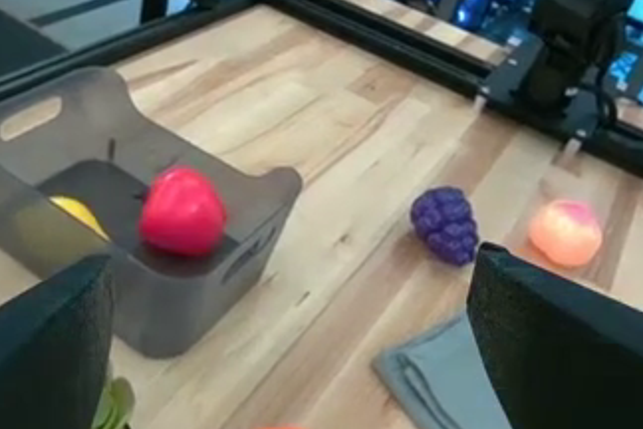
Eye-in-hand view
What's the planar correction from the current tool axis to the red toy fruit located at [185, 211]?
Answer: left by 4.0 centimeters; down by 11.9 centimeters
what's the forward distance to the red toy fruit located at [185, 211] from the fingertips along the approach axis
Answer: approximately 29.7 centimeters
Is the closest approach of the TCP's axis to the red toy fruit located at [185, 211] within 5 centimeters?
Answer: no
